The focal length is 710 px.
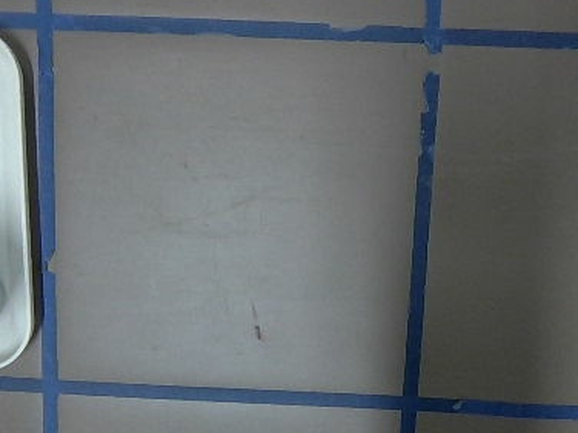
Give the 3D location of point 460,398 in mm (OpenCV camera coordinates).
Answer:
(114, 121, 466)

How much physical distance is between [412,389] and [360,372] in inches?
1.44

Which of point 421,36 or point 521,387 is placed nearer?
point 421,36

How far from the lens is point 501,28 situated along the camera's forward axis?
428mm

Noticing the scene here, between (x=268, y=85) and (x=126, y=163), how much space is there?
10.3cm

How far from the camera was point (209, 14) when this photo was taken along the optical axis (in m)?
0.444

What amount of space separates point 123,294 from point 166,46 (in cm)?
16.2

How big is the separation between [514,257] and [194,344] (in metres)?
0.217

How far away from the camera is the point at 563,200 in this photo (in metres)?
0.440

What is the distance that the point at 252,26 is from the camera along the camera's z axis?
44.2 centimetres

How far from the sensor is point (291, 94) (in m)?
0.446

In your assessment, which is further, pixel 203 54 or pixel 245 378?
pixel 245 378

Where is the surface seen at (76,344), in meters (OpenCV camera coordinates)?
(-0.141, 0.086, 0.485)

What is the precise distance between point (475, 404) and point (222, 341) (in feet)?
0.570

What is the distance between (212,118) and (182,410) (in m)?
0.197

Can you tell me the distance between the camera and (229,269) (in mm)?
467

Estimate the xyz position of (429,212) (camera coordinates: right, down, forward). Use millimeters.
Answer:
(90, -2, 449)

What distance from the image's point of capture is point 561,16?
1.390ft

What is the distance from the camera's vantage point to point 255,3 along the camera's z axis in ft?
1.443

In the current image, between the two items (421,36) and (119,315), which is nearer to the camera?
(421,36)

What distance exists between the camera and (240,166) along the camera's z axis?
0.456 metres
